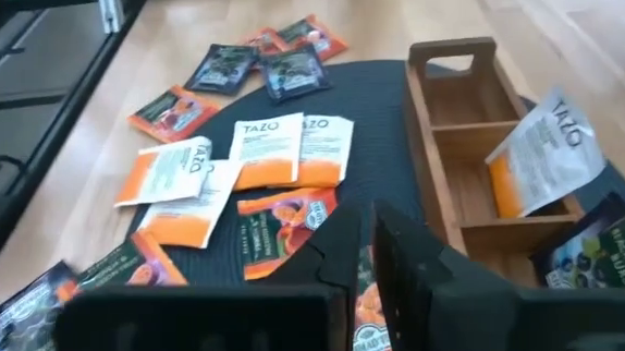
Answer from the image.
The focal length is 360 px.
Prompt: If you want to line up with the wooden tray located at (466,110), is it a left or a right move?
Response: right

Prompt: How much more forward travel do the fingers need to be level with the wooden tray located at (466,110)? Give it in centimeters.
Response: 21.9 cm

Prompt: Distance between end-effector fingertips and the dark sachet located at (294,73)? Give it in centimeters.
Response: 29.8 cm

